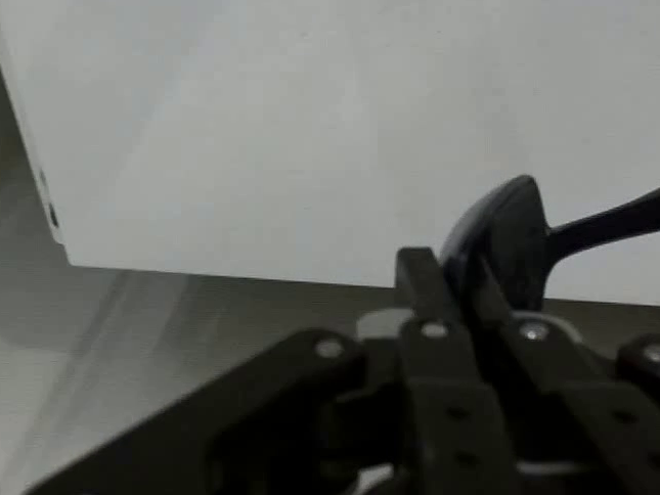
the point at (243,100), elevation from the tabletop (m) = 0.000
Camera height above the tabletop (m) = 0.457
